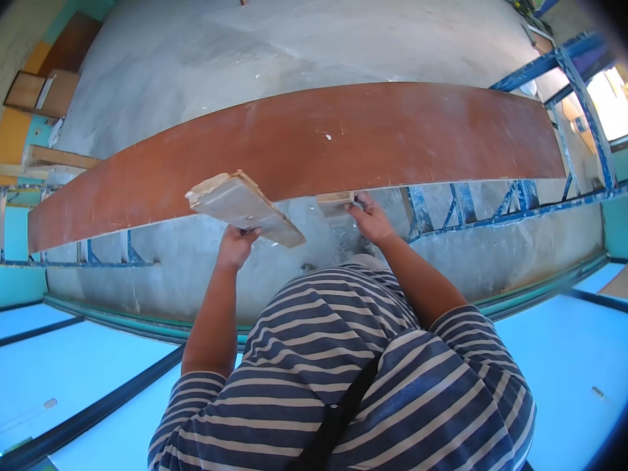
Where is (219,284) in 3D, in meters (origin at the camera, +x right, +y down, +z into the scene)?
(-0.183, 0.096, 0.438)

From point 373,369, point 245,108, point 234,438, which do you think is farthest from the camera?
point 245,108

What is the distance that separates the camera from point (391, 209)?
133.4 centimetres

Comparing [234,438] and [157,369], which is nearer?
[234,438]

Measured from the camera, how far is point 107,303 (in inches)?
56.75

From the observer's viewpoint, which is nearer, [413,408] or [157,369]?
[413,408]

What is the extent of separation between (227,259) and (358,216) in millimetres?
280

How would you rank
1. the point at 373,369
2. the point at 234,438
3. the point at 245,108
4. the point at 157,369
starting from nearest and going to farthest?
1. the point at 234,438
2. the point at 373,369
3. the point at 245,108
4. the point at 157,369

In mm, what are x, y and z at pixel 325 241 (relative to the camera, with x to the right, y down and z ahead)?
(62, 33, 1346)

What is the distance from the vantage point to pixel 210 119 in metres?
0.49

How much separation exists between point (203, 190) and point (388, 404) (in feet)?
1.00

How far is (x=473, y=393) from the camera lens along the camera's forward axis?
0.498 ft

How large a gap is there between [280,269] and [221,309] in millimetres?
918

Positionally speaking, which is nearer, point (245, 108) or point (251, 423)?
point (251, 423)

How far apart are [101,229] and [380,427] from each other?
824 mm

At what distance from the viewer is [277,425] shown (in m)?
0.17

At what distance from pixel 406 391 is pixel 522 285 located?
195.8 centimetres

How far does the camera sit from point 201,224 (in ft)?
4.50

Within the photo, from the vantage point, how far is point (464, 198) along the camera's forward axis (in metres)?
0.76

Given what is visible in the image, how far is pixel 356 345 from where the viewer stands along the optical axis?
10.38 inches

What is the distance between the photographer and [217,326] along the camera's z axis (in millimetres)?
407

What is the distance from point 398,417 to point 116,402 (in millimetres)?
1085

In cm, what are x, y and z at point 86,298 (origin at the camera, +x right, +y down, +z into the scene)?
(-207.8, 58.6, 140.9)
